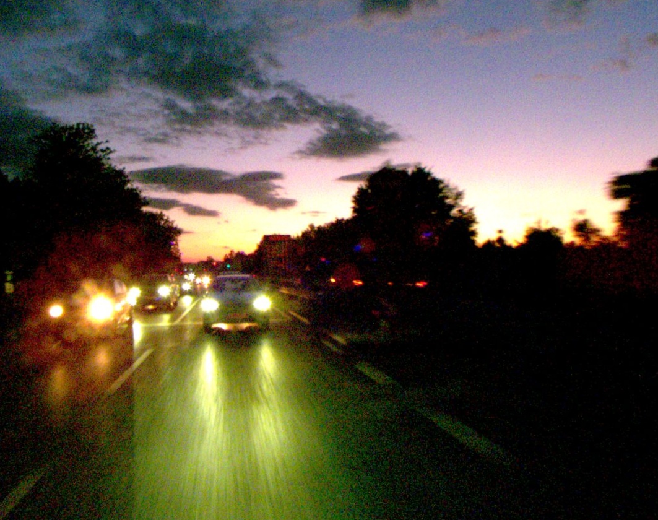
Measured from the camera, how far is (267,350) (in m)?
11.5

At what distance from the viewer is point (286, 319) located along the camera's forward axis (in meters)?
18.6

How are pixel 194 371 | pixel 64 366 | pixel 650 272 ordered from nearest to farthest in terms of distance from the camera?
pixel 194 371 → pixel 64 366 → pixel 650 272

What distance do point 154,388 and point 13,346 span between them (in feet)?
23.6

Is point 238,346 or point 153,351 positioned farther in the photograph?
point 238,346

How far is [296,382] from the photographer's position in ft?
26.8

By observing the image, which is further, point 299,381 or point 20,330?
point 20,330

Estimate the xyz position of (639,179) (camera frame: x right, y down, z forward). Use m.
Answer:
(12.42, -3.24, 26.15)

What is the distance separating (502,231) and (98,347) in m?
28.3

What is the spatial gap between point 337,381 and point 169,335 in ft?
24.6

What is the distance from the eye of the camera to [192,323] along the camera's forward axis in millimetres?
17619

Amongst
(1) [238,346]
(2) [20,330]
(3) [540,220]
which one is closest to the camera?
(1) [238,346]

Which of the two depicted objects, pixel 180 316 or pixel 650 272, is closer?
pixel 180 316

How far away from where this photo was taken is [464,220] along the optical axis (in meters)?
55.4

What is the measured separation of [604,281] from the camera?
31.1 meters

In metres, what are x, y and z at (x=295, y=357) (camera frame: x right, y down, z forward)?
(-0.69, 1.82, 10.43)

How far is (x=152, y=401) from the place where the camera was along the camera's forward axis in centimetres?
697

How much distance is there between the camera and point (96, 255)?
53764 millimetres

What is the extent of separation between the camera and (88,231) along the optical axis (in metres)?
52.9

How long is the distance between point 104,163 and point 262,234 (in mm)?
16872

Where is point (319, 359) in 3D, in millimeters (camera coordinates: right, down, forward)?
(-255, 1808, 10257)

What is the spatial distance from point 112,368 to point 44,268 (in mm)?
31232

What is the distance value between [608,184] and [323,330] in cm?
1780
